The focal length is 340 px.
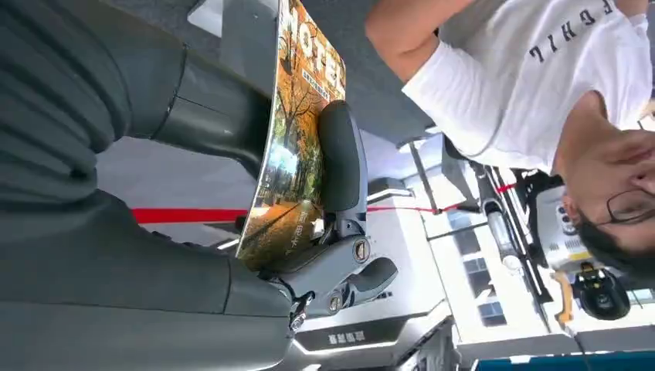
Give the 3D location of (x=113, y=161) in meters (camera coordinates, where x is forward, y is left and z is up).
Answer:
(2.484, 1.603, 0.197)

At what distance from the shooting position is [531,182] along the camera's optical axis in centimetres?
155.4

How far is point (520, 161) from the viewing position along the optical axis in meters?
0.660

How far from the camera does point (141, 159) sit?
2590mm

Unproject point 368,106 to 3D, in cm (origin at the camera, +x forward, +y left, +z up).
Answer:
(274.7, -32.8, 66.7)

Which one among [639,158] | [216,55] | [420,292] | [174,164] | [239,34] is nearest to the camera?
[639,158]

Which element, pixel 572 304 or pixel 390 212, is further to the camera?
pixel 390 212

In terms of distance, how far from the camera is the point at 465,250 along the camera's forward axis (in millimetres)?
5623

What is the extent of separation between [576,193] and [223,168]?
302.4cm

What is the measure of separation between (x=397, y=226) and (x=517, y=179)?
150.33 inches

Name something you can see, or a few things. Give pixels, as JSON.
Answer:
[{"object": "card", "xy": [298, 147]}]

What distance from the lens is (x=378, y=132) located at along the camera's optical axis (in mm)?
3427

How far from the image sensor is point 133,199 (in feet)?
11.222

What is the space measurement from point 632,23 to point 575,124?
0.957 feet

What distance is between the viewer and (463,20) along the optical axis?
0.695m

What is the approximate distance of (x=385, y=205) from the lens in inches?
216.16

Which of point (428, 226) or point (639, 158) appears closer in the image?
point (639, 158)

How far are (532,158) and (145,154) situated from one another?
260.2cm
